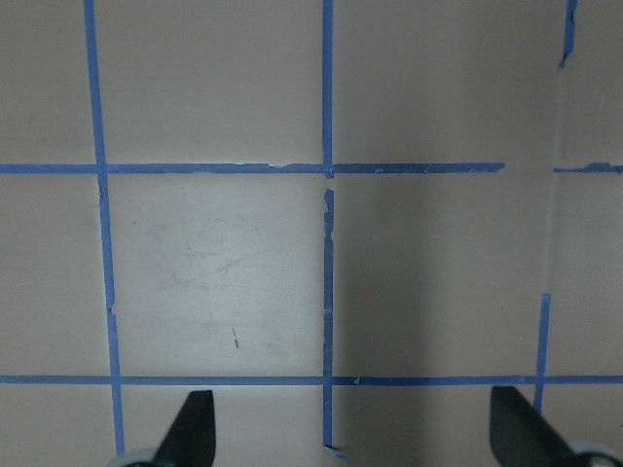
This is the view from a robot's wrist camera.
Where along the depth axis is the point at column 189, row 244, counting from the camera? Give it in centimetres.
48.5
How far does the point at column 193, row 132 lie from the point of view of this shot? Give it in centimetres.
46.6
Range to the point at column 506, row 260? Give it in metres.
0.491
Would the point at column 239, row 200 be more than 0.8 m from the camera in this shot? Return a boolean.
false
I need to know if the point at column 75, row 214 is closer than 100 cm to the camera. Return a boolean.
true
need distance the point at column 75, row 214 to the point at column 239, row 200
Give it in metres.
0.174
